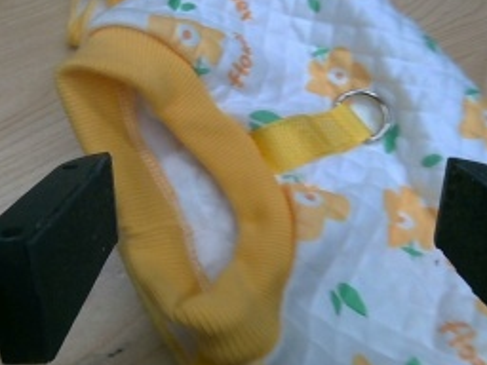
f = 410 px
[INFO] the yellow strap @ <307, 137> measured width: 0.018 m.
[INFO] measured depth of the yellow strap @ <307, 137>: 0.161 m.
